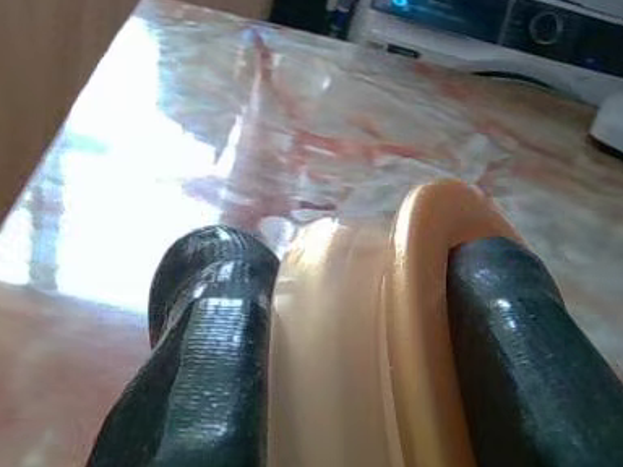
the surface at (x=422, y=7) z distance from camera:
38.2 in
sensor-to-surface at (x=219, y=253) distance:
3.6 in
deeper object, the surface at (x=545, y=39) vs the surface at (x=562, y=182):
the surface at (x=545, y=39)
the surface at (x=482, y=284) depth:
3.2 in
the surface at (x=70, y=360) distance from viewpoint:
10.1 in
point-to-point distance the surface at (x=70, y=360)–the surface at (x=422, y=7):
33.6 in
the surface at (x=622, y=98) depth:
29.9 in
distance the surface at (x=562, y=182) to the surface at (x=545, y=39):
19.4 in
